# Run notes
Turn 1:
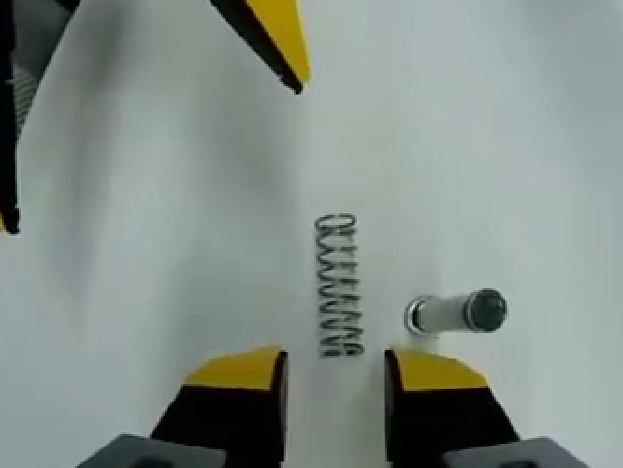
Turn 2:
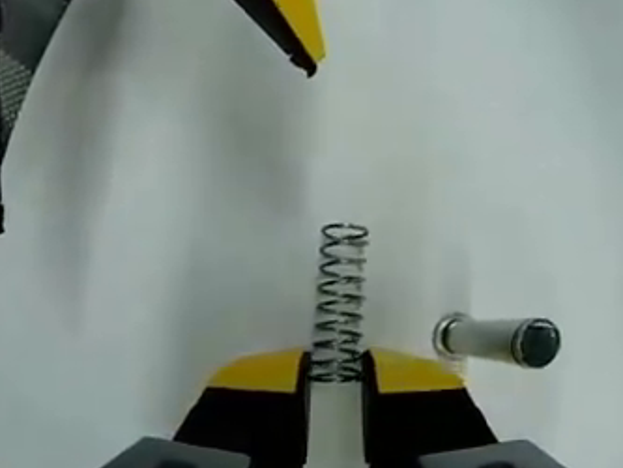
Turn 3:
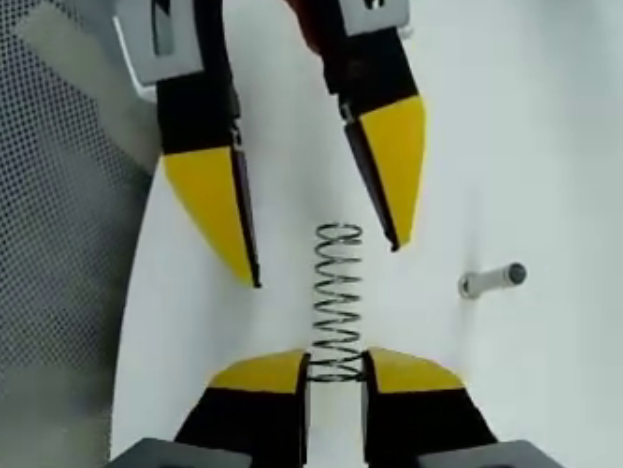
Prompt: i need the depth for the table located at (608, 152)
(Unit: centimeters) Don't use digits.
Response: Twenty-five centimetres

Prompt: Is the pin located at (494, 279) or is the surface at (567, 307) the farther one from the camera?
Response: The surface at (567, 307)

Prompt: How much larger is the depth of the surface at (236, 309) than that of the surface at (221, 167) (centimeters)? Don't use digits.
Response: Twelve centimetres

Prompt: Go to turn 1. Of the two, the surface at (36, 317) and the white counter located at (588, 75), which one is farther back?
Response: The white counter located at (588, 75)

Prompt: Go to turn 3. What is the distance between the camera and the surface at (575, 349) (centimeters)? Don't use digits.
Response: Twenty-two centimetres

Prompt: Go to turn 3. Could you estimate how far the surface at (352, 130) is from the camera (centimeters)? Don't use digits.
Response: Eleven centimetres

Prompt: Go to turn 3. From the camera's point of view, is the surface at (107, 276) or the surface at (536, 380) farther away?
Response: The surface at (107, 276)

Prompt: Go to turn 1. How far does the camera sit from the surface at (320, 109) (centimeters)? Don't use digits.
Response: Seventeen centimetres

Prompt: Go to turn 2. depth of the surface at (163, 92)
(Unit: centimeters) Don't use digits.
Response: Fifteen centimetres

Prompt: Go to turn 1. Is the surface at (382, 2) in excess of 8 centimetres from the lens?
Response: Yep

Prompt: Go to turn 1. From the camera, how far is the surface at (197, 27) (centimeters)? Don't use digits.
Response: Eighteen centimetres

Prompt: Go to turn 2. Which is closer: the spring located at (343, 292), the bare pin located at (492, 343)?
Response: The bare pin

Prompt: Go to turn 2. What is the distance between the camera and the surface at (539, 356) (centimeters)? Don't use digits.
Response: Seven centimetres

